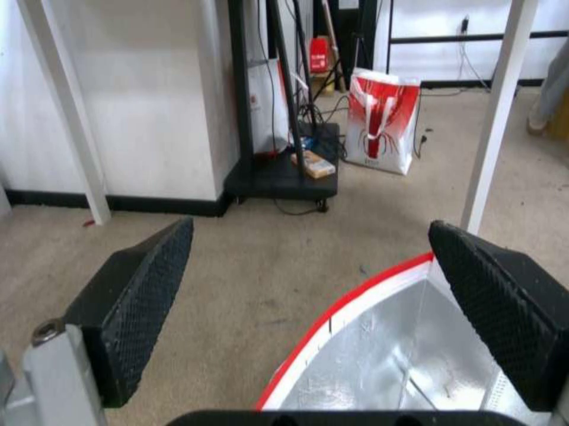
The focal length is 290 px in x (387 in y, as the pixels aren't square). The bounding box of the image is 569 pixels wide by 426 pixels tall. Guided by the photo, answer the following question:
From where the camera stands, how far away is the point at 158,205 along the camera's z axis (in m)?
1.025

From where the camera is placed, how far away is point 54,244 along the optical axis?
3.040ft

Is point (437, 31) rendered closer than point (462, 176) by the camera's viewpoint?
No

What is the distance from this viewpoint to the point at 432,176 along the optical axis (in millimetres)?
1189

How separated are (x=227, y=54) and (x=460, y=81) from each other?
2346mm

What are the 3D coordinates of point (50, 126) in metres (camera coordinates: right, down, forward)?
(-0.818, -0.230, 0.992)

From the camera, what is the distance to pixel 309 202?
3.456ft

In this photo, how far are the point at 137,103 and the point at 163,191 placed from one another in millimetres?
231

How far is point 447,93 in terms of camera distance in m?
2.359

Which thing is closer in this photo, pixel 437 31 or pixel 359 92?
pixel 359 92

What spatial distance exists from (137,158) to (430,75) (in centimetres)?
249.2

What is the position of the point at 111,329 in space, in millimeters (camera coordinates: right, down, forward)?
(-42, 21, 69)

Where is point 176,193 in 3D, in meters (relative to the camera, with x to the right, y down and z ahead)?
(-0.378, -0.054, 1.000)

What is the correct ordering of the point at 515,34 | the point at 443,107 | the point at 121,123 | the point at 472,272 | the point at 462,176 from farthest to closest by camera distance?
1. the point at 443,107
2. the point at 462,176
3. the point at 121,123
4. the point at 515,34
5. the point at 472,272

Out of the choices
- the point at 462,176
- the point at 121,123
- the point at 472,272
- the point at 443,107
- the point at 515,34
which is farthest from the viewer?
the point at 443,107

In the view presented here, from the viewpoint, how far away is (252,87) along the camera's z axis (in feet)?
3.289

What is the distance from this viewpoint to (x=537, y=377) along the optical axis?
72 mm

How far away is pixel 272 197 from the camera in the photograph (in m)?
1.060

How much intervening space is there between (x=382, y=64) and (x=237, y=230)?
2187 millimetres

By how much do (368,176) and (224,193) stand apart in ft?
1.976

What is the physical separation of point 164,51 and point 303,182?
526 millimetres

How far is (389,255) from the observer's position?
0.814 meters

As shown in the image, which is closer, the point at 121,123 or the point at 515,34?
the point at 515,34
